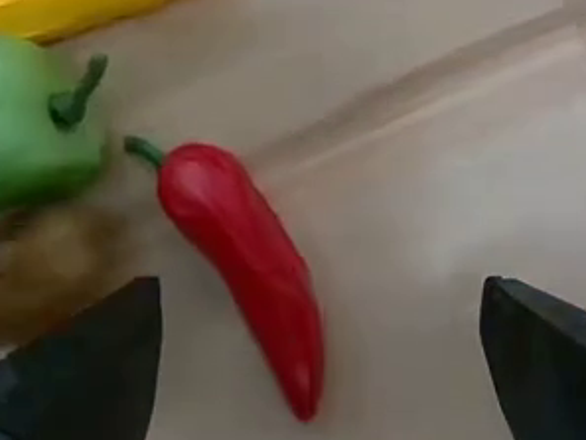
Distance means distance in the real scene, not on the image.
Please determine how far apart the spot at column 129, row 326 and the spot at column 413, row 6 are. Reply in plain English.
Going straight from the spot at column 129, row 326 to the spot at column 413, row 6 covers 79 mm.

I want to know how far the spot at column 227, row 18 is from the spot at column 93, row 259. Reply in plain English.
The distance of the spot at column 227, row 18 from the spot at column 93, row 259 is about 52 mm.

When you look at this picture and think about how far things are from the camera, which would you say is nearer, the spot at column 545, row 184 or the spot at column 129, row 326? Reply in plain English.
The nearer to the camera, of the spot at column 545, row 184 and the spot at column 129, row 326, is the spot at column 129, row 326.

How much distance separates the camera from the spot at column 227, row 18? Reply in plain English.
In this image, the depth of the spot at column 227, row 18 is roughly 122 mm.

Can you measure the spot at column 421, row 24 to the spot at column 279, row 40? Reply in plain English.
The Euclidean distance from the spot at column 421, row 24 to the spot at column 279, row 40 measures 27 mm.

